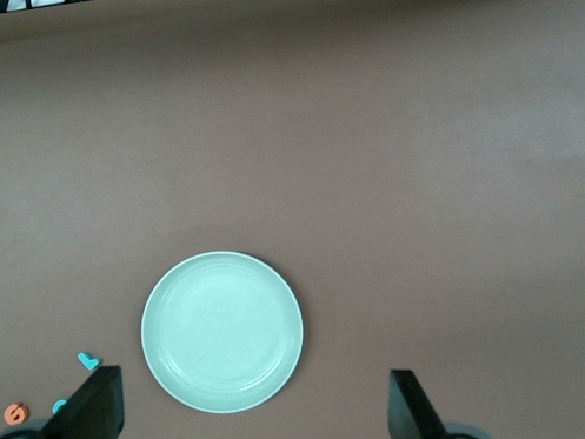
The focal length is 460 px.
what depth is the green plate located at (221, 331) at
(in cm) roughly 58.0 centimeters
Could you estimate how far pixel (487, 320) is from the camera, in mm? roughly 583 millimeters
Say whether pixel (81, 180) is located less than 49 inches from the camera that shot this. yes
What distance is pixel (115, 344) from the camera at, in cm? roughly 58.4 centimeters
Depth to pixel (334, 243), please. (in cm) roughly 58.5 centimeters
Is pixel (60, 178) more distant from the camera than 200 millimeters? yes
